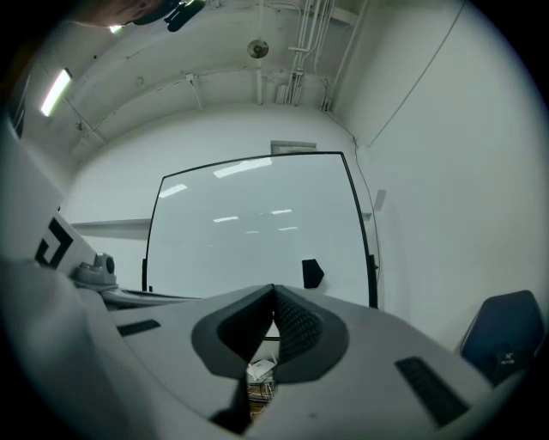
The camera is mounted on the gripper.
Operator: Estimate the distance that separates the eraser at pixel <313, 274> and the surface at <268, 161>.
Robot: 23.3 in
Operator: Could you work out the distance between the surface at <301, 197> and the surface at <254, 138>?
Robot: 36.6 in
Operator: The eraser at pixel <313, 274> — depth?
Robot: 18.0 in
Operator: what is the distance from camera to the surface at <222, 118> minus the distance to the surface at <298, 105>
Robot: -8.3 in
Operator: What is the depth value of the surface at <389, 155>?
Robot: 33.1 in
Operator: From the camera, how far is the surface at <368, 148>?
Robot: 41.7 in
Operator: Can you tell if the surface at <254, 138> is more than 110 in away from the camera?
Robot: no
